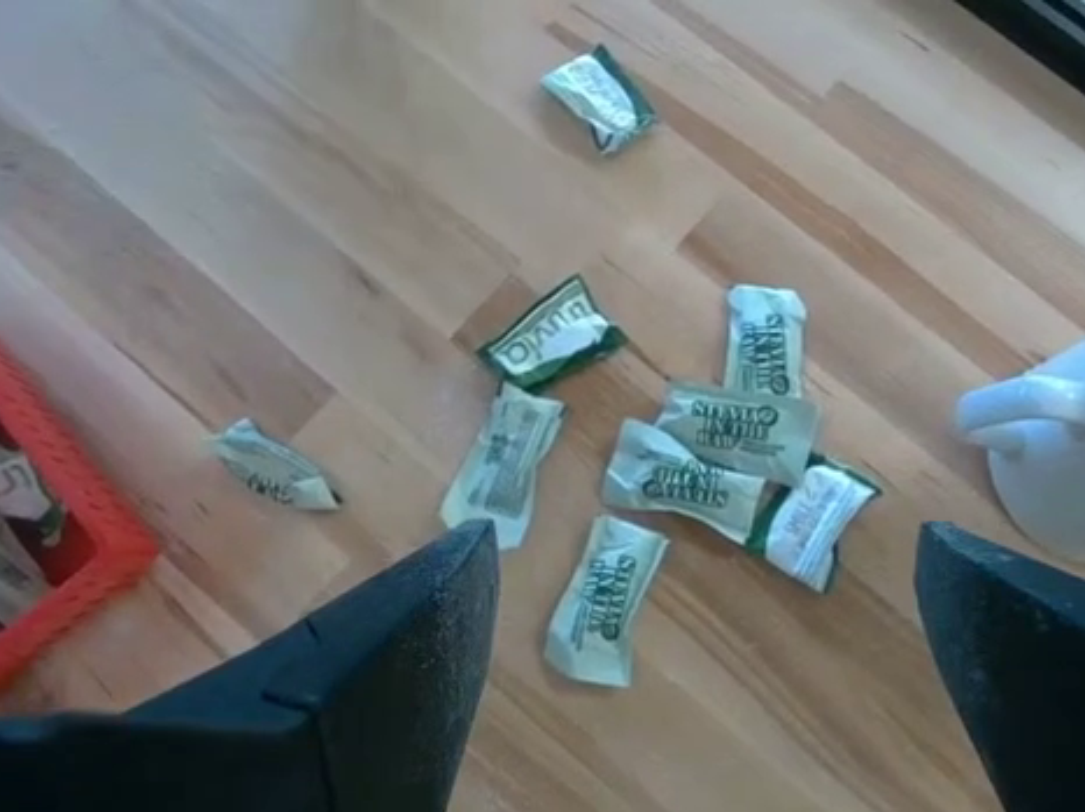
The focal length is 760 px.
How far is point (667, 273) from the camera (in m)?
0.317
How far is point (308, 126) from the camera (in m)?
0.324
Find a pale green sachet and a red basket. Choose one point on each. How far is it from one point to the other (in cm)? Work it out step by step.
Pale green sachet: pixel (590, 636), depth: about 28.0 cm
Red basket: pixel (103, 557), depth: about 24.1 cm
Difference across the image: about 15.8 cm
Depth difference = 28.0 - 24.1 = 3.9 cm
Distance = sqrt(difference across the image^2 + depth difference^2) = sqrt(15.8^2 + 3.9^2) = 16.3 cm
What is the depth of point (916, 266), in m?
0.323
